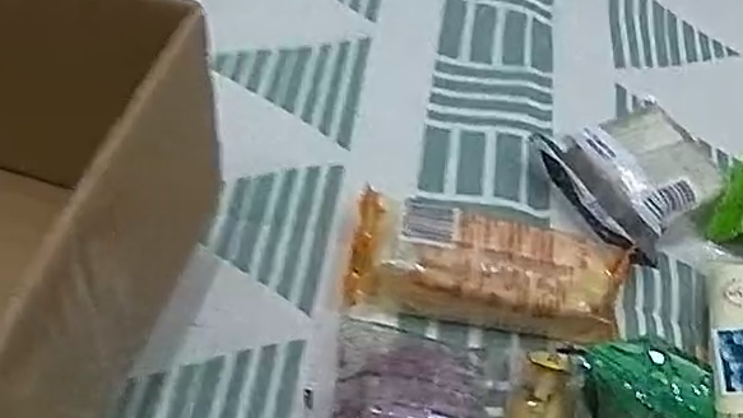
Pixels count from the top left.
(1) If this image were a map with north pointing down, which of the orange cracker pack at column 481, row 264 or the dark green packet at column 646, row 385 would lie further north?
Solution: the dark green packet
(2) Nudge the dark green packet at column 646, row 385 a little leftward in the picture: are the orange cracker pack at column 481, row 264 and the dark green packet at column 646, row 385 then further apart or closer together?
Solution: closer together
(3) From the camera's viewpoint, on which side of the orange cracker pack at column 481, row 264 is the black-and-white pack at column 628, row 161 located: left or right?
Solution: right
